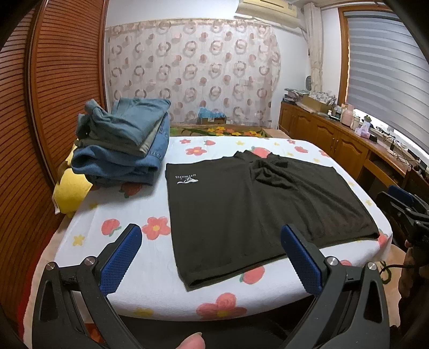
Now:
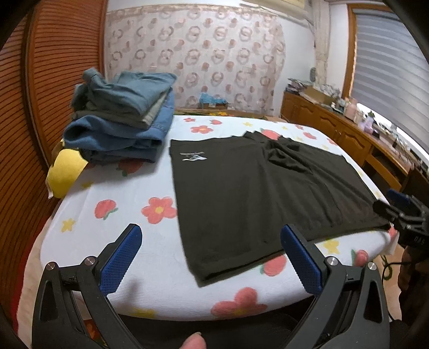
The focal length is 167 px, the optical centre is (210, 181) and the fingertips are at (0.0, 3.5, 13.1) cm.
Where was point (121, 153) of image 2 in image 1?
[122, 178]
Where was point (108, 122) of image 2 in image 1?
[109, 150]
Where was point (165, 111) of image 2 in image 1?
[160, 137]
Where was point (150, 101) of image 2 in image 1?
[145, 132]
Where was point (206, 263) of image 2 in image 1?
[193, 272]
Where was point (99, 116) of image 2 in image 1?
[102, 146]
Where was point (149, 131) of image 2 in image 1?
[146, 159]
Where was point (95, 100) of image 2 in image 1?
[96, 131]
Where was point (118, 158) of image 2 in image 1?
[120, 182]
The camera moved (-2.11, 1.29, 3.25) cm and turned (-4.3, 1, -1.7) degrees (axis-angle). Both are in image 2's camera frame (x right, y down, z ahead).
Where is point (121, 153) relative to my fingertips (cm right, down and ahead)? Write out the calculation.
Same point in image 1: (122, 178)
Lens distortion: too large to triangulate
Depth by eye ≈ 23.0 cm
Right of the camera ≈ -13.8 cm
Down from the camera ≈ -4.3 cm
From the fingertips = (right, down, depth) - fingertips = (-13.8, -4.3, 23.0) - (0.0, 3.5, 13.1) = (-13.8, -7.8, 9.9) cm
Between the fingers? no
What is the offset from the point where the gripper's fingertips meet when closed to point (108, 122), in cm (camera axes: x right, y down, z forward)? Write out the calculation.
Same point in image 1: (109, 150)
Lens distortion: too large to triangulate
Depth by eye ≈ 19.5 cm
Right of the camera ≈ -14.6 cm
Down from the camera ≈ -8.5 cm
From the fingertips = (right, down, depth) - fingertips = (-14.6, -8.5, 19.5) - (0.0, 3.5, 13.1) = (-14.6, -12.0, 6.4) cm
Between the fingers? no
